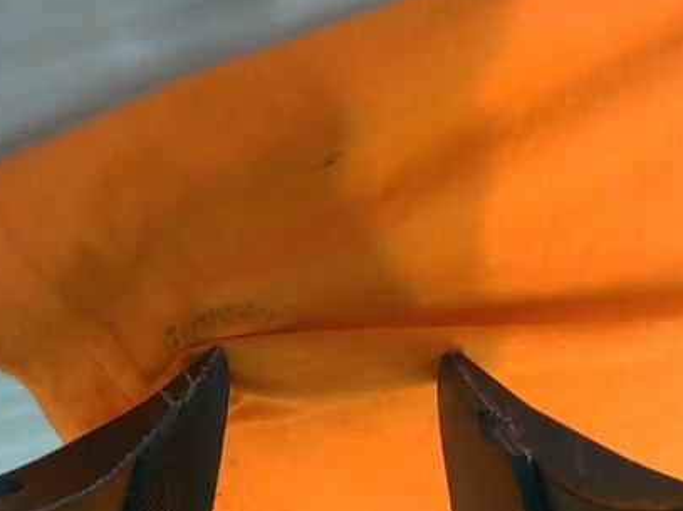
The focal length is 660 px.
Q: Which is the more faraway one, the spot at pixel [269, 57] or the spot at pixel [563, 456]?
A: Checking the spot at pixel [269, 57] against the spot at pixel [563, 456], the farther from the camera turns out to be the spot at pixel [269, 57].
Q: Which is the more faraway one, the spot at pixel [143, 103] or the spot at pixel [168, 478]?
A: Checking the spot at pixel [143, 103] against the spot at pixel [168, 478], the farther from the camera turns out to be the spot at pixel [143, 103].
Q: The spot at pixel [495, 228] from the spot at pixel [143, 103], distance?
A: Measured in 3D, the distance from the spot at pixel [495, 228] to the spot at pixel [143, 103] is 0.077 m.
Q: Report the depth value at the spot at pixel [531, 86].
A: The spot at pixel [531, 86] sits 0.133 m from the camera.
